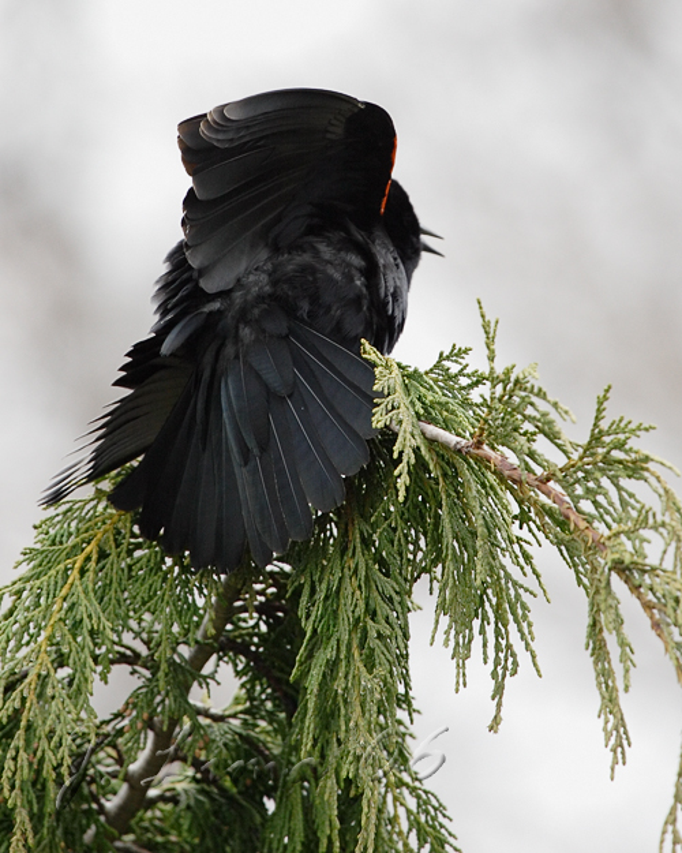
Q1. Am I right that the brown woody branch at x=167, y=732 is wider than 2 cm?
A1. No

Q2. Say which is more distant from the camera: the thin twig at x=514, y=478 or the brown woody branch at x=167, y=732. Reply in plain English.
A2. The brown woody branch is the more distant one.

